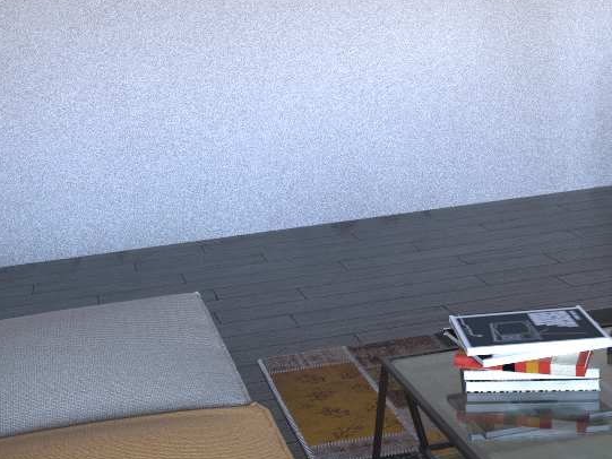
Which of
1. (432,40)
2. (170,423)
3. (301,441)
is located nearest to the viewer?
(170,423)

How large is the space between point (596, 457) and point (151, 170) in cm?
344

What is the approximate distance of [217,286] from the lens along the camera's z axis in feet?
13.7

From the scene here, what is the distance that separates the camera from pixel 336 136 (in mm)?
5023

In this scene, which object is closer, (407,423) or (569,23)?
(407,423)

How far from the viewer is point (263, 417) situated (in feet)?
6.67

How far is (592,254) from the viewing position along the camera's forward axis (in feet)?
13.9

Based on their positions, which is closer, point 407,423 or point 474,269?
point 407,423

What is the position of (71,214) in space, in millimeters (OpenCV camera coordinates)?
(-1136, -74, 4793)

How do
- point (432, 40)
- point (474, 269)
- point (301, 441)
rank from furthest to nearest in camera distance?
point (432, 40)
point (474, 269)
point (301, 441)

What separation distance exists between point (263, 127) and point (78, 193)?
957mm

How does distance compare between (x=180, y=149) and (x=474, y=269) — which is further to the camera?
(x=180, y=149)

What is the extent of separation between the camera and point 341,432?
2.74m

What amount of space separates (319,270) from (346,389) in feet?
4.31

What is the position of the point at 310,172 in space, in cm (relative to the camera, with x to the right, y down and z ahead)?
(2, -28, 503)

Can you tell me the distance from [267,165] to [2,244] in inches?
53.1

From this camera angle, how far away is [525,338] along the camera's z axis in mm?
1966

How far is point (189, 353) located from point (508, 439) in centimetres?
89

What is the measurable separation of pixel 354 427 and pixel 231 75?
97.8 inches

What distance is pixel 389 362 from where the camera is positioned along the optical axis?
214 cm

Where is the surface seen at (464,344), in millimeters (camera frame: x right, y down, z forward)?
(302, 221, 1961)

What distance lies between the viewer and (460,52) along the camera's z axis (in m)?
5.08

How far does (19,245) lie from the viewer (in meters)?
4.76
